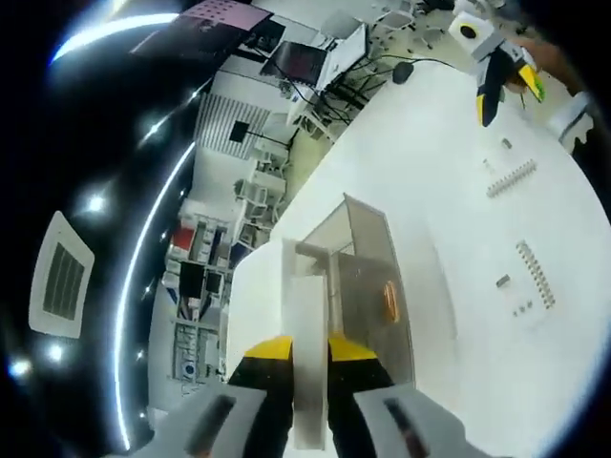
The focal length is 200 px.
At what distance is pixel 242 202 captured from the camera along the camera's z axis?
12.708 feet

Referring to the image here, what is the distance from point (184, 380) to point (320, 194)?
5166 mm

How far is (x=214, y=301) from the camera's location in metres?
4.225

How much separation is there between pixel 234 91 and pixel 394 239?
16.146 ft

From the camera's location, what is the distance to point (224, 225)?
17.186 feet

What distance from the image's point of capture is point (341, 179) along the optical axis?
1.999 feet

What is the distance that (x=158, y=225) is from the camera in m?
3.706

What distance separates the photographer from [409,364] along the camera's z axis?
0.133 metres

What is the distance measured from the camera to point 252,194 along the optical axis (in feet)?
11.798

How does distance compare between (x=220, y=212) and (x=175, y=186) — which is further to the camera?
(x=220, y=212)

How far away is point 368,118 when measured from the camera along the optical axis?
1.777 ft

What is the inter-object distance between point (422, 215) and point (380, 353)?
282mm

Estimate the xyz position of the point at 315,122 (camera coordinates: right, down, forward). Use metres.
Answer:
(0.069, -1.293, 1.894)

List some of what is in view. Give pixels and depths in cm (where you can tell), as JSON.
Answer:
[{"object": "white table", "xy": [458, 192], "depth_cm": 25.6}, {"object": "flat white block", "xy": [306, 343]}]

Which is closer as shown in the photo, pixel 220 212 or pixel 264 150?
pixel 264 150

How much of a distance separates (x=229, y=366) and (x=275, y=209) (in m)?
3.711

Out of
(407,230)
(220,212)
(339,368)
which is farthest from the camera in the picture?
(220,212)

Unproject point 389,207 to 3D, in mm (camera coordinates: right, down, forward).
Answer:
(171, -75, 404)
